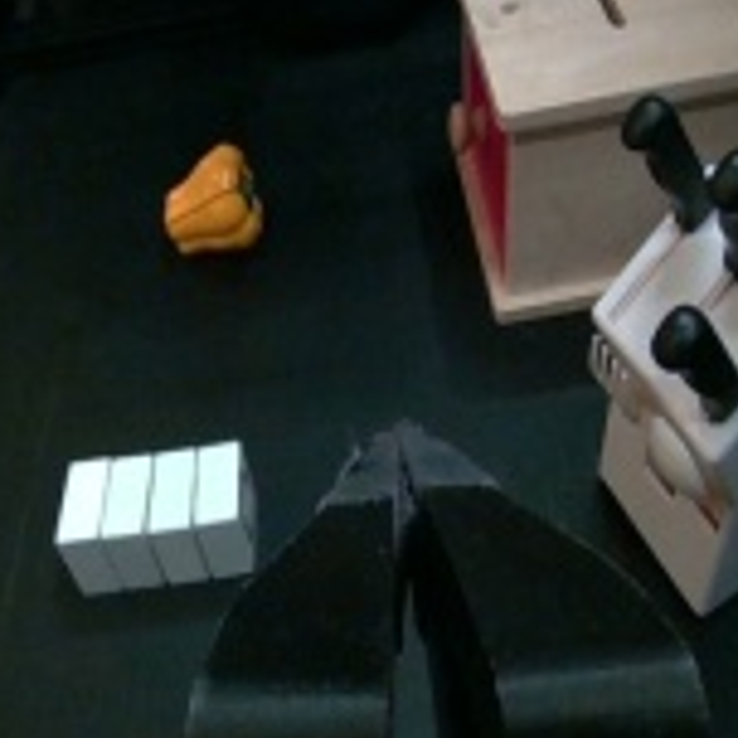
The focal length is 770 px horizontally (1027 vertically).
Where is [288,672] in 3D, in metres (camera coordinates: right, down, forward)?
(-0.008, 0.023, 0.076)

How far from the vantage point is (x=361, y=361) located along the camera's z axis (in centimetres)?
48.2

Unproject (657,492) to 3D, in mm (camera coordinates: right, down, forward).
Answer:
(139, 45, 367)

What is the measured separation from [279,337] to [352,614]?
1.386ft

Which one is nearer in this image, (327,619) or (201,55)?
(327,619)

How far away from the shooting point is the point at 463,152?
0.575 m

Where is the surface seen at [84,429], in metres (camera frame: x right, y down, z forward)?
(-0.178, 0.029, 0.475)

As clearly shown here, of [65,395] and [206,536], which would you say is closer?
[206,536]

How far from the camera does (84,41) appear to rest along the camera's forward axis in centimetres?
74.0

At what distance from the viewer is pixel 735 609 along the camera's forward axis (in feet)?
1.204

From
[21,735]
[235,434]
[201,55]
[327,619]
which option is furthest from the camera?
[201,55]

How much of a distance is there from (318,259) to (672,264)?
0.267 m

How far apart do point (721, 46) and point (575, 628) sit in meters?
0.417

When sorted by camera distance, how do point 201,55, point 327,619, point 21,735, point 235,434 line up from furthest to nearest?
point 201,55 > point 235,434 > point 21,735 > point 327,619

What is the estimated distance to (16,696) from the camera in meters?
0.377

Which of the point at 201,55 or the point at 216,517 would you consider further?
the point at 201,55

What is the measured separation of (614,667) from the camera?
0.243ft

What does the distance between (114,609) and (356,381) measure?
0.564 feet

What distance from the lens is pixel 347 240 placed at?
55.3 cm

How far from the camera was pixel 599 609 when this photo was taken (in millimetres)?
82

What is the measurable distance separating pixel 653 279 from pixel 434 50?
15.94 inches

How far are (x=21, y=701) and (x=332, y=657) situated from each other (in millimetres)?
357

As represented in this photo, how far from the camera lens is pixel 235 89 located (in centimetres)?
69.2
